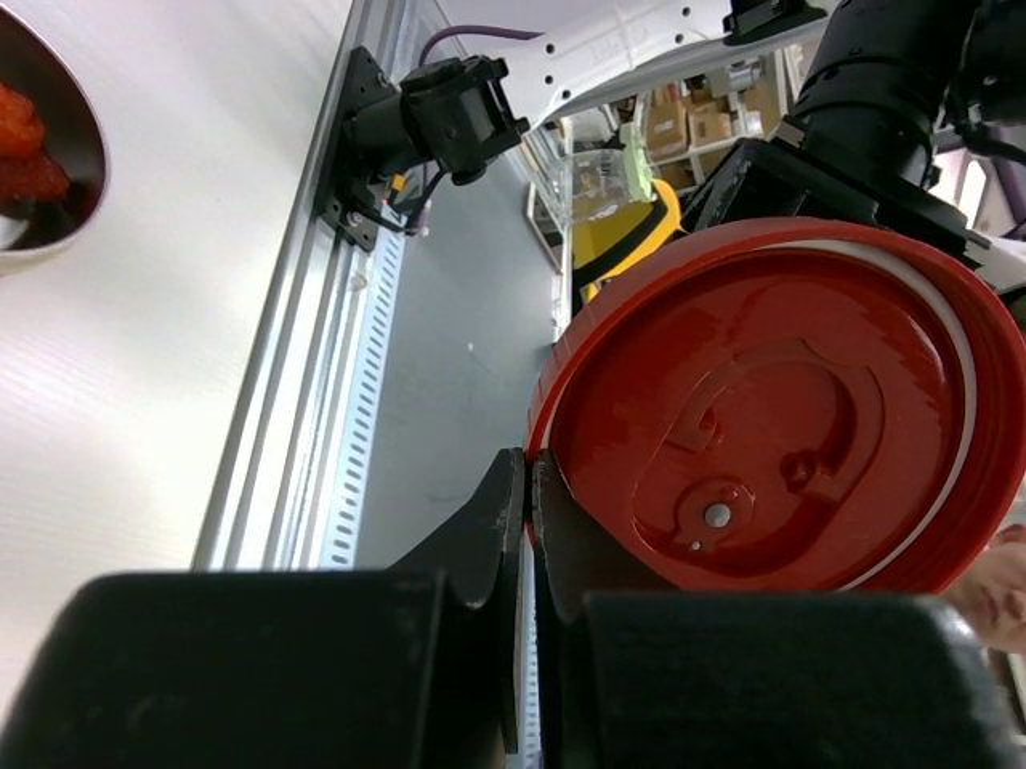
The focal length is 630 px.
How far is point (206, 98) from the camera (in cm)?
41.3
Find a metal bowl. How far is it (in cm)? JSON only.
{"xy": [37, 231], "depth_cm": 28.5}
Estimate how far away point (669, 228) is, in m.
1.780
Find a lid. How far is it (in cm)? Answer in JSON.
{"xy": [635, 164], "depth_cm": 104.8}
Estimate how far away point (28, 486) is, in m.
0.284
